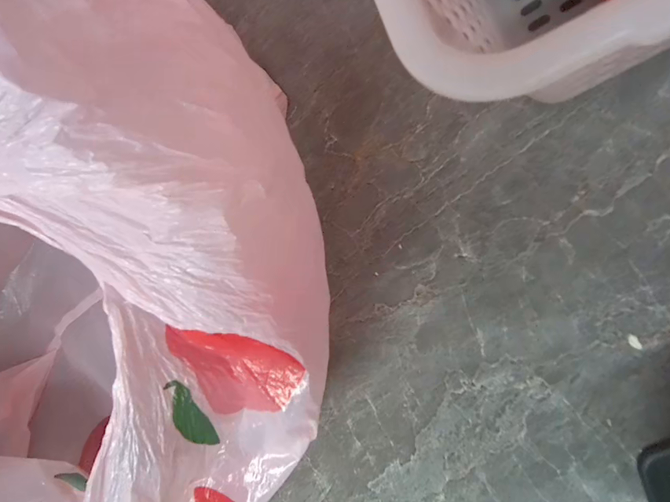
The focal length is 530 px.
Q: Please report the distance between the lens and the surface at 444,166.
A: approximately 0.271 meters
Q: I'm trying to tell which is farther from the camera, the surface at 657,387 or the surface at 406,0.
A: the surface at 657,387
Q: Let me know the depth of the surface at 73,209.
A: approximately 0.155 meters
Q: Depth reading at the surface at 103,213?
A: approximately 0.158 meters
Q: What is the depth value of the surface at 165,226?
A: approximately 0.166 meters
Q: Give me the depth of the surface at 219,303.
A: approximately 0.181 meters
Q: how far between the surface at 103,213 and the surface at 444,166
A: approximately 0.172 meters
